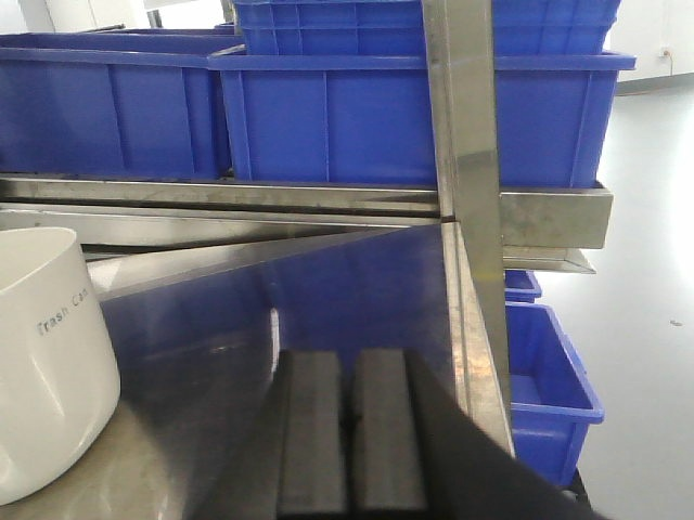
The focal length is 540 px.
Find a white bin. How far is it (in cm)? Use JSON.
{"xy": [43, 358], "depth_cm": 28.0}
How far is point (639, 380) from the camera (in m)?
1.47
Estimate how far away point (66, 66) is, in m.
0.66
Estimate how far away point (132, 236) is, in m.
0.64
